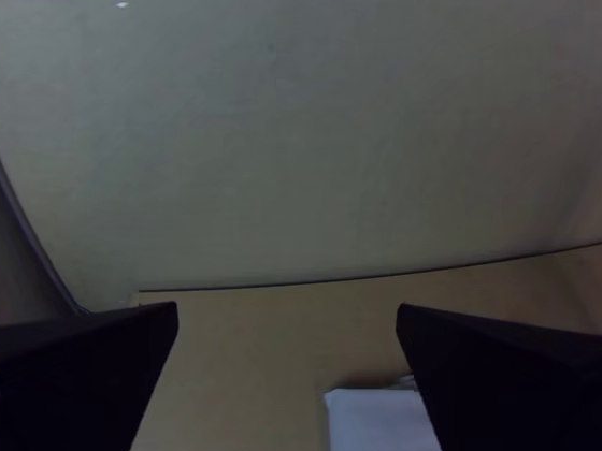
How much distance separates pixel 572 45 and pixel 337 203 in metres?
0.47

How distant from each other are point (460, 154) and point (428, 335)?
50.2 centimetres

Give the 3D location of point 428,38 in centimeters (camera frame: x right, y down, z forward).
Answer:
(16.7, -24.2, 41.8)

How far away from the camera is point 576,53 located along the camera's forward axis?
42.3cm

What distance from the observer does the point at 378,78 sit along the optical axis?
0.45 metres

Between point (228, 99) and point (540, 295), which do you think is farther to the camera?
point (540, 295)

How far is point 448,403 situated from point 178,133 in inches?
18.43

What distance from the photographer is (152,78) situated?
417 millimetres

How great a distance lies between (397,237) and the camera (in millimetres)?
610

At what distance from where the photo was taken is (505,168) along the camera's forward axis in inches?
21.39

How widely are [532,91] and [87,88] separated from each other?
2.107 ft

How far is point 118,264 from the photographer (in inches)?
23.43

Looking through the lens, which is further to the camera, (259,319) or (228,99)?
(259,319)

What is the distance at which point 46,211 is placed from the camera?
514mm

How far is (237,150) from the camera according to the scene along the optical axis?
493 millimetres

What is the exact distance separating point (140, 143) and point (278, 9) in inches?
10.10

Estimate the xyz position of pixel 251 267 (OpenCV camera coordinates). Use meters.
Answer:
(-0.084, 0.072, 0.623)

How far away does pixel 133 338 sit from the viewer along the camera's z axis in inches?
2.99

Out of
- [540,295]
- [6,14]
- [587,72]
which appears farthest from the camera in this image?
[540,295]

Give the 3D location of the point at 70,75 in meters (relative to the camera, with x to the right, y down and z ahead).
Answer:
(-0.304, -0.198, 0.394)

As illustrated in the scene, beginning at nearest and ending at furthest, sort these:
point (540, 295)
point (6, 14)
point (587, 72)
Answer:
point (6, 14)
point (587, 72)
point (540, 295)

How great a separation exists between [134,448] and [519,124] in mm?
744

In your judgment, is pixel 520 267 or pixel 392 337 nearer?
pixel 392 337
